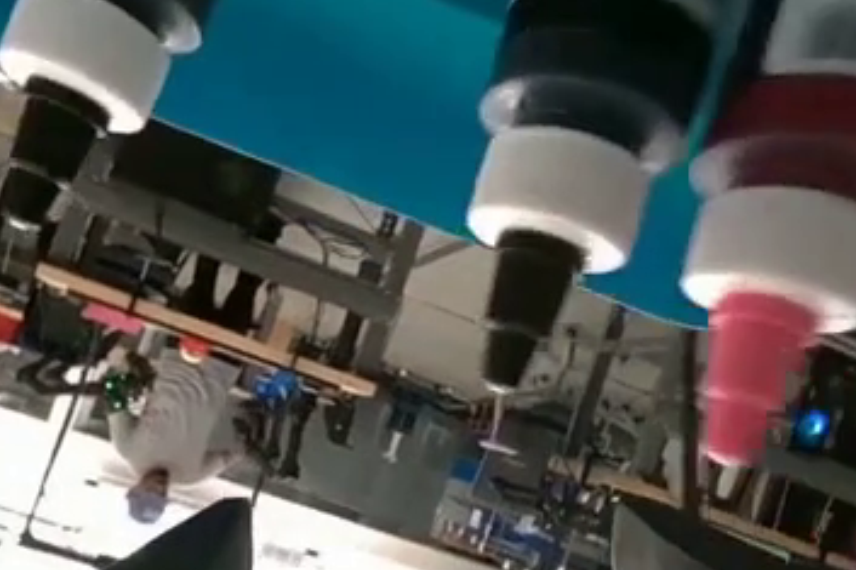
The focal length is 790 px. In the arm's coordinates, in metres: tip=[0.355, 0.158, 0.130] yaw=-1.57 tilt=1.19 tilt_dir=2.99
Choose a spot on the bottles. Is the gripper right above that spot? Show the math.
Bottles: pixel (578, 112)
Spot straight below the gripper: (594, 98)
Offset right in the image ≈ -0.001 m
Offset up in the image ≈ -0.004 m
Image right, in the arm's axes = (cos(yaw), sin(yaw)) = (cos(-1.57), sin(-1.57)) = (0.001, -1.000)
Image up, in the arm's axes = (-sin(yaw), cos(yaw)) = (1.000, 0.001)
Move = offset right * image right + offset up * image up = -0.001 * (0.001, -1.000) + (-0.004) * (1.000, 0.001) = (-0.004, 0.001) m
Target = tip + move = (0.355, 0.158) + (-0.004, 0.001) = (0.351, 0.159) m
Distance to move = sqrt((-0.004)^2 + 0.001^2) = 0.004 m
Lined up (within 0.02 m)? 0.004 < 0.02, so yes
